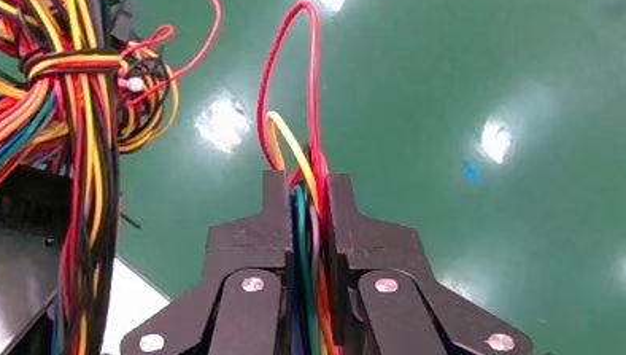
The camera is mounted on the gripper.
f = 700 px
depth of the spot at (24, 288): 24 centimetres.
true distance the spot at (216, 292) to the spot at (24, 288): 16 centimetres.
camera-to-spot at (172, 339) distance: 10 centimetres.
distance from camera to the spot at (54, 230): 26 centimetres.
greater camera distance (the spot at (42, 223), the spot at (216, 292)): The spot at (42, 223).
